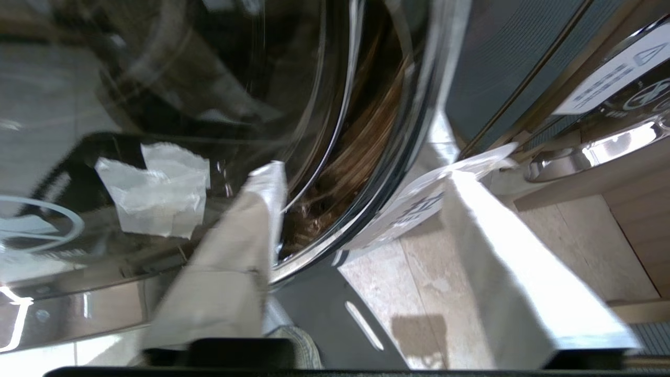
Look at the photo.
Input: Estimate how far from the lens the surface at column 598, row 257 is. Roughly is fine.
Output: The depth is 114 centimetres.
Input: Could you tell me how far apart the surface at column 641, row 288 and the surface at column 660, row 50 really are? Roughly is fine.
Output: They're about 122 centimetres apart.
Input: From this vantage point, how far off is the surface at column 531, row 168? Roughly is fine.
Output: It's about 51 centimetres away.
Input: Is the surface at column 660, row 239 nearer to the point the photo was taken from than the surface at column 556, row 119? Reply YES or NO.
Output: NO.
Input: What's the z-distance of the surface at column 472, row 322 from the camera? Roughly is fine.
Output: Roughly 83 centimetres.
